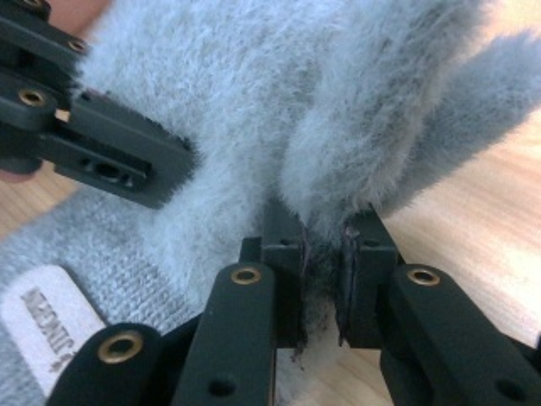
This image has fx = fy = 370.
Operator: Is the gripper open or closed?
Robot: Nearly closed, with a small gap.
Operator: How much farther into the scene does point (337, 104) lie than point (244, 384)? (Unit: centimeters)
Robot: 4 centimeters
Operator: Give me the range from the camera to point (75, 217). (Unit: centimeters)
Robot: 17 centimeters
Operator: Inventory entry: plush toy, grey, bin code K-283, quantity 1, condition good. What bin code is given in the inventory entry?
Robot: The bin code is K-283.
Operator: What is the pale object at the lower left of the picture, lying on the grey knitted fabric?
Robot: It is a pale tag or label with dark printing on it.
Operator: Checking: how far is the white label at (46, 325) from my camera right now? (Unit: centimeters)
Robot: 14 centimeters
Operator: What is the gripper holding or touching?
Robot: The gripper is touching a soft, fuzzy grey item that looks like a plush toy.
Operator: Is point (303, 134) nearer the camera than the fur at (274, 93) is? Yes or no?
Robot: Yes
